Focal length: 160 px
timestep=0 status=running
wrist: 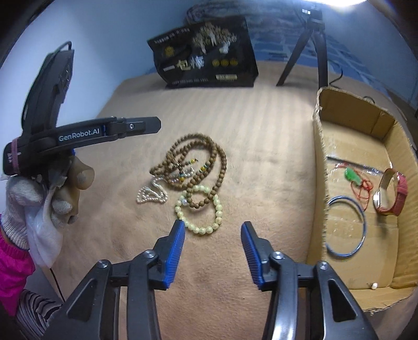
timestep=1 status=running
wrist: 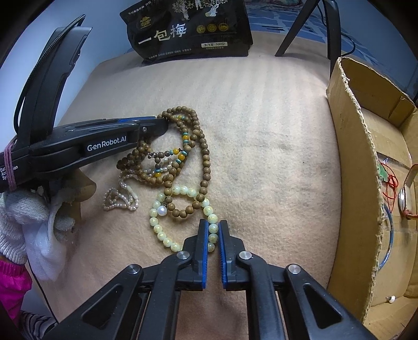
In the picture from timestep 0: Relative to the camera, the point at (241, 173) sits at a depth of 0.201 m.
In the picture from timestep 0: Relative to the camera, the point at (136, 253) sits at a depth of 0.184 m.
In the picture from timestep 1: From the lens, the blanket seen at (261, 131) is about 0.146 m away.
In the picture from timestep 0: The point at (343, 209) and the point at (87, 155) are 0.531 m apart.
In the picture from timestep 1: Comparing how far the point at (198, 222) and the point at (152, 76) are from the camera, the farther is the point at (152, 76).
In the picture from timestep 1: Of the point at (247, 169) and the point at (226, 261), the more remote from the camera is the point at (247, 169).
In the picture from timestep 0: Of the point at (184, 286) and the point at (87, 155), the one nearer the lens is the point at (184, 286).
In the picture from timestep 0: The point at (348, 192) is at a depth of 0.144 m.
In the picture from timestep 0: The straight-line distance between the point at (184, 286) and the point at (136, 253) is 0.080 m.
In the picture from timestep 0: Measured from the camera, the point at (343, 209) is 0.138 m away.
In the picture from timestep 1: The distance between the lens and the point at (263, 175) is 0.130 m.
